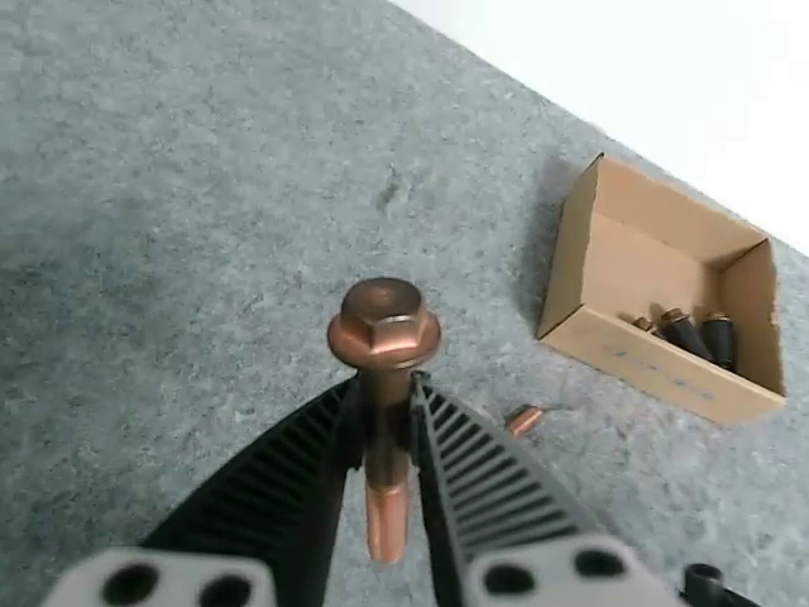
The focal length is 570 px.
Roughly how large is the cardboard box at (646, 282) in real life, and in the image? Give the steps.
Physical span ≈ 16.2 cm
Edge pixels: (558, 240), (779, 346)
Span in the image = √((779 − 558)² + (346 − 240)²) = 245 px
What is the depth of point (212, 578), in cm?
7.1
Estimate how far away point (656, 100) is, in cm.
49.1
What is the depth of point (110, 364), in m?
0.29
